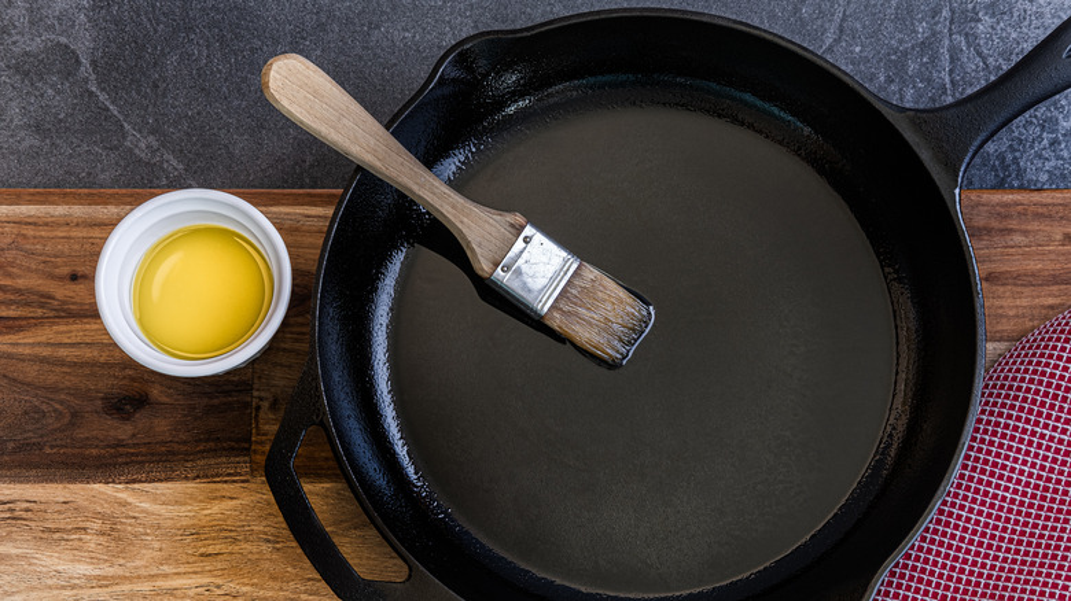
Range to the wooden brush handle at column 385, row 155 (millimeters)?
480 millimeters.
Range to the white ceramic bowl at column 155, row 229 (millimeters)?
502 millimeters.
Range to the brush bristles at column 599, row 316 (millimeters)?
506 millimeters.
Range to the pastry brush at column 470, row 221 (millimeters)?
497 millimeters.
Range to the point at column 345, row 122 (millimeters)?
472 millimeters.
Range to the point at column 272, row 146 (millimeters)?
574 millimeters.
